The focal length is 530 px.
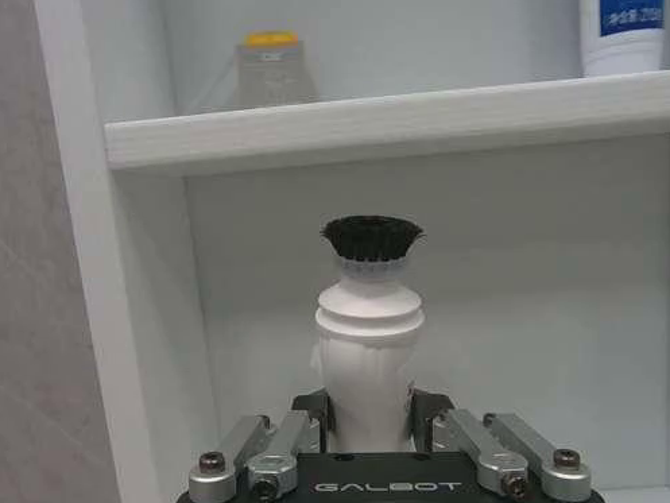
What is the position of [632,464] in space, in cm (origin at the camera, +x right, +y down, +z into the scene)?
(17.8, 12.7, 30.3)

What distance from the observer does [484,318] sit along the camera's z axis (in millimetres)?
301

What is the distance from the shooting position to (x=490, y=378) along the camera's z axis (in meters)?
0.305

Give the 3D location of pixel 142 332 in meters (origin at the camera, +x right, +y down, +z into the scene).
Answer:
(-0.080, 0.034, 0.219)

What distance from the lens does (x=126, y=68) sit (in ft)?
0.766

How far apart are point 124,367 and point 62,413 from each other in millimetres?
154

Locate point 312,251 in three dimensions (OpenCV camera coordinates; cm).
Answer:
(-1.3, 0.0, 30.1)

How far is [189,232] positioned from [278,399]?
11.1 cm

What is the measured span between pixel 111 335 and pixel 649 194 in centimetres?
28.1

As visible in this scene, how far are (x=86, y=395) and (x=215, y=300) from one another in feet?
0.345

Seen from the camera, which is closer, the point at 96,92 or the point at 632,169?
the point at 96,92

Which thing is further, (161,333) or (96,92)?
(161,333)

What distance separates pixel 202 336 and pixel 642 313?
25.2cm

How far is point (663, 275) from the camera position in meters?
0.293

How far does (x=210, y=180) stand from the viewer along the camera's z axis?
299 millimetres

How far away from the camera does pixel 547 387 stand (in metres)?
0.303

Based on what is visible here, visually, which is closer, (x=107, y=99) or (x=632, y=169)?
(x=107, y=99)

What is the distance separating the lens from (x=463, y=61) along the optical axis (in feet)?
0.944

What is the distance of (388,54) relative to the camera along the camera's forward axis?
0.289 meters

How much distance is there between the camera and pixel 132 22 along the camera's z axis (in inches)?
9.72

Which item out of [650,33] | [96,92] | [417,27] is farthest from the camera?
[417,27]

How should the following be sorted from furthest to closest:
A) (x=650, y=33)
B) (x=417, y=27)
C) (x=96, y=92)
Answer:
1. (x=417, y=27)
2. (x=650, y=33)
3. (x=96, y=92)

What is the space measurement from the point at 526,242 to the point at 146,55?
21.9 centimetres
